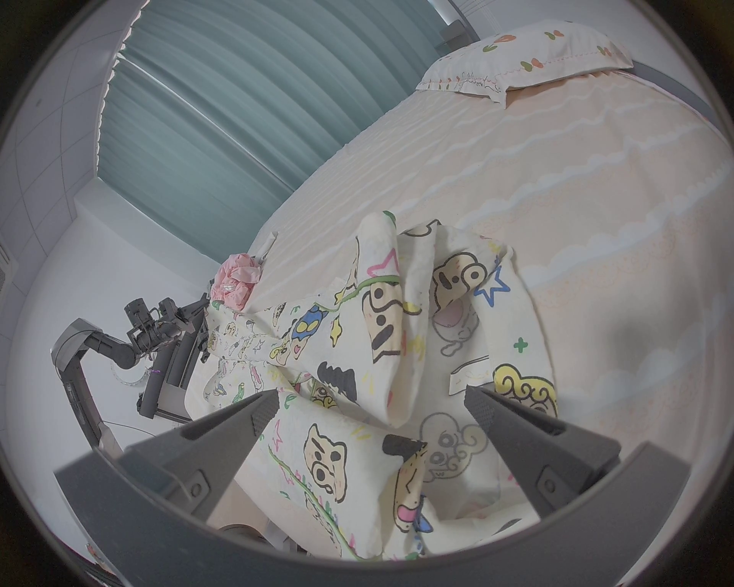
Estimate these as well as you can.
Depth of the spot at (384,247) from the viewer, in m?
Approximately 0.096 meters.
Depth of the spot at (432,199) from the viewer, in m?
Approximately 0.204 meters.
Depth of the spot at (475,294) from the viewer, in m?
Approximately 0.118 meters.
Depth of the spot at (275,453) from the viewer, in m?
Approximately 0.134 meters.
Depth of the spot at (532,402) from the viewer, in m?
Approximately 0.071 meters.
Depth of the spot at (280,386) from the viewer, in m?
Approximately 0.177 meters.
